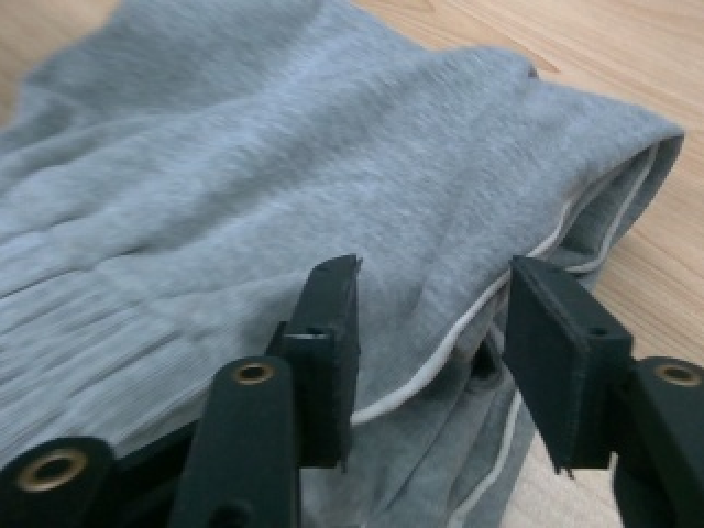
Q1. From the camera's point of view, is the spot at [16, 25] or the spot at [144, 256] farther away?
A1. The spot at [16, 25] is the more distant one.

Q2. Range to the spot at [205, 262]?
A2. Approximately 6.7 inches.

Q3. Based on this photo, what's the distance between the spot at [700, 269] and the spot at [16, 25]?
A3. Around 13.1 inches.

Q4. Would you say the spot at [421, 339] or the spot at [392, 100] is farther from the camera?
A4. The spot at [392, 100].

